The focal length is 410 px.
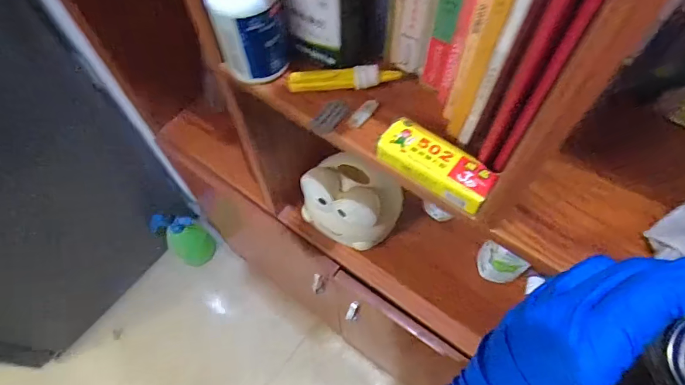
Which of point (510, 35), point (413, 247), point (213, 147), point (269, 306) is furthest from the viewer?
point (269, 306)

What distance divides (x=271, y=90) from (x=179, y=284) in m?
1.23

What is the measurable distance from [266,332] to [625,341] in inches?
53.07

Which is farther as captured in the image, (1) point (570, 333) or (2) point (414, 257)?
(2) point (414, 257)

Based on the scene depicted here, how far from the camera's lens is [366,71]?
400 mm

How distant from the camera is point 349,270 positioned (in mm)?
730

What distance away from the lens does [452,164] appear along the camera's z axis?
1.125 feet

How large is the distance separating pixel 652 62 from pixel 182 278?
1.44 meters

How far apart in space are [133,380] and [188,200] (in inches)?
23.74

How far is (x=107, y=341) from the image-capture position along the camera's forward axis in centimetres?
138.5

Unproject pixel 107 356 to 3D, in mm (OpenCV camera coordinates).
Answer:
(-774, 541, 1364)

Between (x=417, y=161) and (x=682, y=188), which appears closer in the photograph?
(x=417, y=161)

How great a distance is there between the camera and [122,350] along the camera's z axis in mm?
1376

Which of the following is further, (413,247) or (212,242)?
(212,242)

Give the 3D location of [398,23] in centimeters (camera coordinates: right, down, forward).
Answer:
(5.2, -15.9, 38.8)

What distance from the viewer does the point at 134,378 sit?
134.1 centimetres

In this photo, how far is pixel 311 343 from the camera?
1.35 m

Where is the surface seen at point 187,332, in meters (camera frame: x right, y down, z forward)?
(-0.524, 0.473, 1.398)

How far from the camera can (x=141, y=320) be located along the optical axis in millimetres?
1415

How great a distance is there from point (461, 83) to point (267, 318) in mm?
1234

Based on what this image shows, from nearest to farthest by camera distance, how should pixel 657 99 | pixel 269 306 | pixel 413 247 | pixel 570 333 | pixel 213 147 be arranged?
pixel 570 333 → pixel 657 99 → pixel 413 247 → pixel 213 147 → pixel 269 306

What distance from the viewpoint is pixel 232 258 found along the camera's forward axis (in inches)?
57.21

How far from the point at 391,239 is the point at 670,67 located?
0.48m
